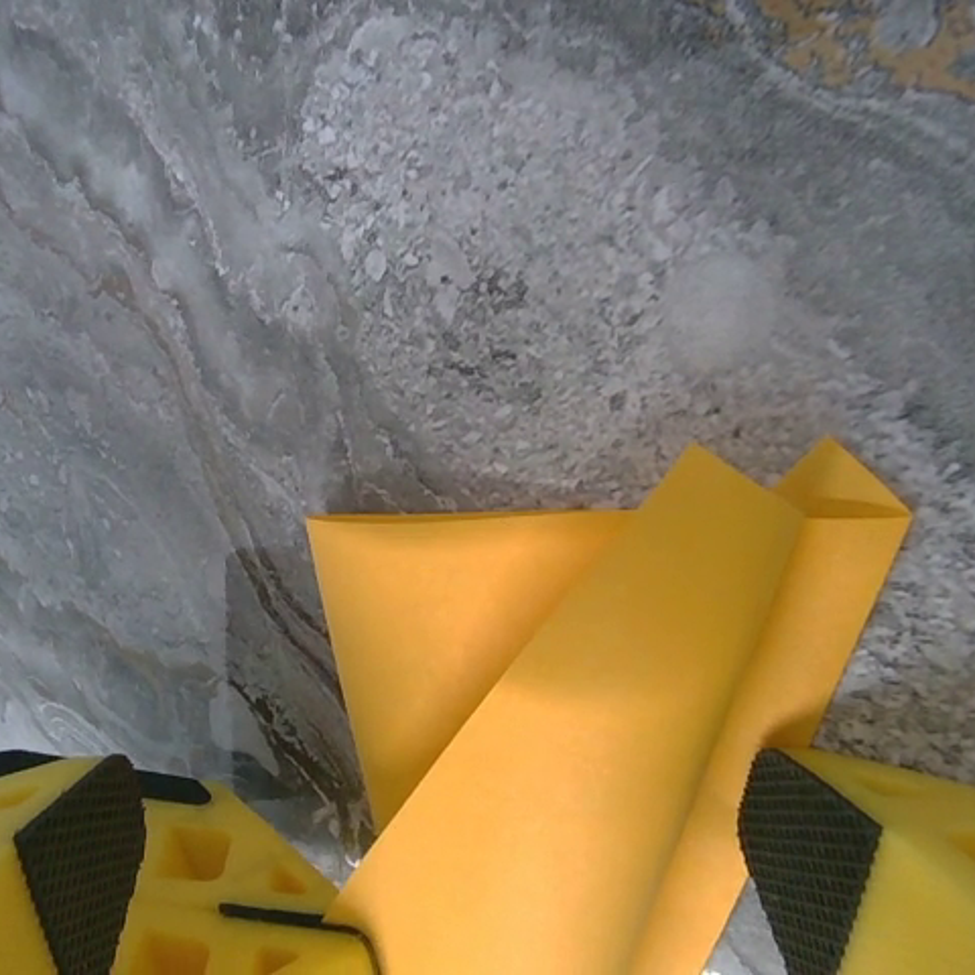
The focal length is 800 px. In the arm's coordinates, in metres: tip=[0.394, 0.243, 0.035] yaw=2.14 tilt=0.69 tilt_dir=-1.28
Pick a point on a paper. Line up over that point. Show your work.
Paper: pixel (569, 681)
Spot straight below the gripper: (458, 780)
Gap right in the picture: about 0.014 m
Gap up in the picture: about 0.017 m
Picture right, in the arm's axes = (cos(yaw), sin(yaw)) = (cos(2.14), sin(2.14)) = (-0.539, 0.842)
Picture up, in the arm's axes = (-sin(yaw), cos(yaw)) = (-0.842, -0.539)
Move = gap right * picture right + gap up * picture up = 0.014 * (-0.539, 0.842) + 0.017 * (-0.842, -0.539) = (-0.022, 0.003) m
New position = tip + move = (0.394, 0.243) + (-0.022, 0.003) = (0.372, 0.246) m
Distance to move = sqrt((-0.022)^2 + 0.003^2) = 0.022 m
Lined up before the move (within 0.02 m)? 0.022 >= 0.02, so no
